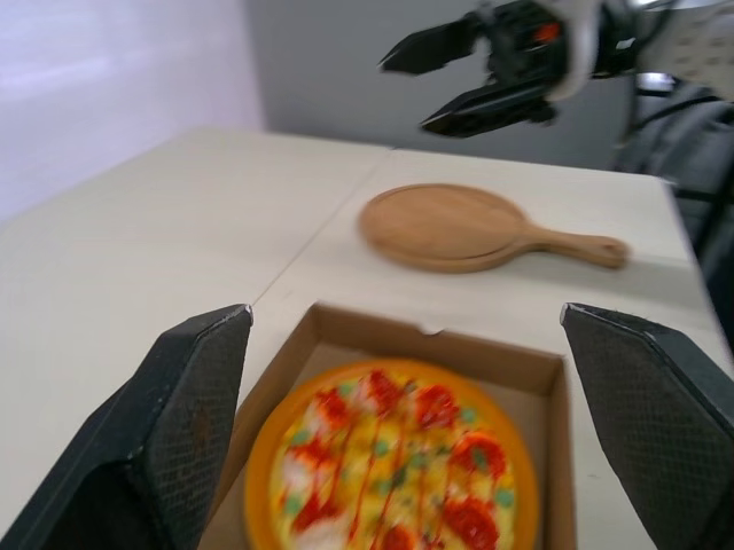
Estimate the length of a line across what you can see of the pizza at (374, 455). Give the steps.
Real size: about 14.0 cm
Edges: (273, 455), (507, 455)
Size in pixels = 507 - 273 = 234 px
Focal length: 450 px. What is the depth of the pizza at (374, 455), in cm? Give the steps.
Depth = focal length * real size / size in pixels = 450 * 14.0 / 234 = 26.9 cm
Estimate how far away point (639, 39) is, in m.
0.296
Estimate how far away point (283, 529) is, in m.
0.234
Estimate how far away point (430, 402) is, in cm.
29.9
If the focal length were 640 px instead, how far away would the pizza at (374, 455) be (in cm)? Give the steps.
Depth = focal length * real size / size in pixels = 640 * 14.0 / 234 = 38.3 cm
